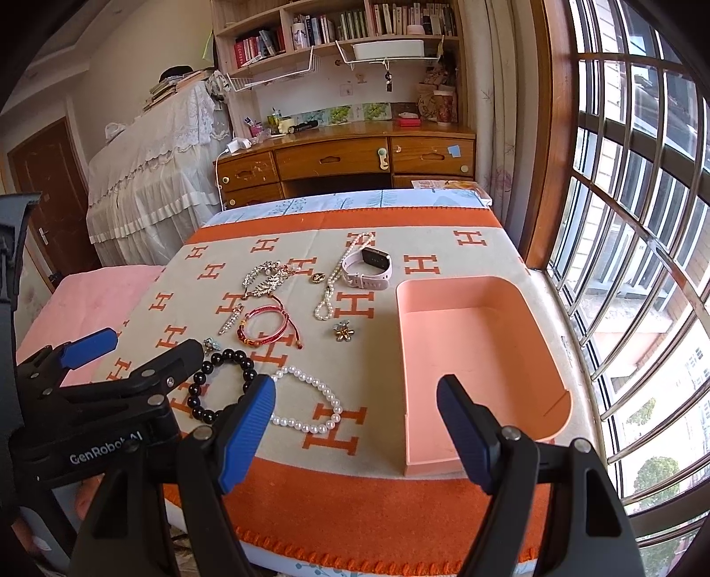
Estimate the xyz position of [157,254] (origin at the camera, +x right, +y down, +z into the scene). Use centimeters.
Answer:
(-124.5, -31.5, 134.6)

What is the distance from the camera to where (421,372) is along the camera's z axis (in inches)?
9.48

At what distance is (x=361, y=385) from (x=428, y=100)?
4.519 ft

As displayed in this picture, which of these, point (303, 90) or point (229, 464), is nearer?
point (229, 464)

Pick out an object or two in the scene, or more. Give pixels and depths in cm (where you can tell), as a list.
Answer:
- empty pink tray (479, 355): 24.3 cm
- pearl bracelet (306, 402)

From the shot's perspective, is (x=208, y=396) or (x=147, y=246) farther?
(x=147, y=246)

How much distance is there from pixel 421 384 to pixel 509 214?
3.349 ft

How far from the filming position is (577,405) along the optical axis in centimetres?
18.2

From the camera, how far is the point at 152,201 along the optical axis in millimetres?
1128

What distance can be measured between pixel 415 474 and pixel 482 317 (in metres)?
0.18

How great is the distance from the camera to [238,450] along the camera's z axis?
69mm

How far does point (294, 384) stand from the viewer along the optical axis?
0.823 feet

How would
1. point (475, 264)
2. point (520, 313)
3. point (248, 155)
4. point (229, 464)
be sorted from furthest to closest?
point (248, 155) → point (475, 264) → point (520, 313) → point (229, 464)

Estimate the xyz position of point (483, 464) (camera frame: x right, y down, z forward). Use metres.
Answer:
(0.037, 0.046, 0.062)

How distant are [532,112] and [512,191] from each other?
353 millimetres

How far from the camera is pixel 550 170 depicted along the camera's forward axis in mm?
591

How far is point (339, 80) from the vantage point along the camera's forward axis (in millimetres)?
1120

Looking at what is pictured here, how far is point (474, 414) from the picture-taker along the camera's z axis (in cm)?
7.8
